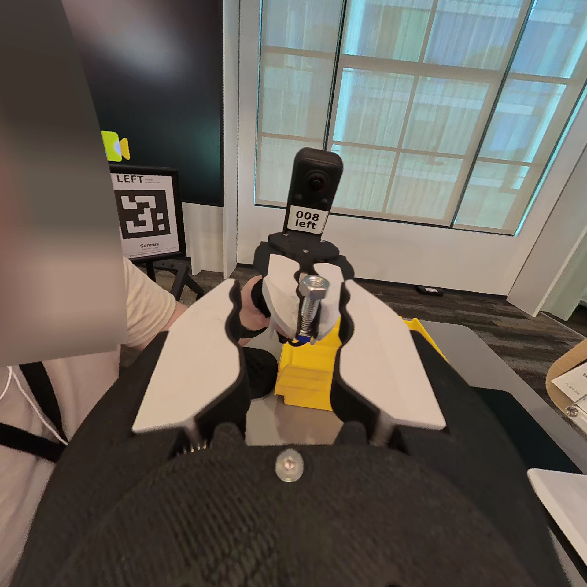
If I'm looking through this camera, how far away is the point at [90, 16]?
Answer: 107.6 cm from the camera.
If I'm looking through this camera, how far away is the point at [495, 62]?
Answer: 221.7 cm from the camera.
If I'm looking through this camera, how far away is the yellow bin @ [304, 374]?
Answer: 39.4 cm from the camera.
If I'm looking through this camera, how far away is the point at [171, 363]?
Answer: 7.8 cm from the camera.
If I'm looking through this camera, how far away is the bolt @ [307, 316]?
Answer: 15.5 cm from the camera.
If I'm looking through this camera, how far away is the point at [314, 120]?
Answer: 250.3 cm from the camera.
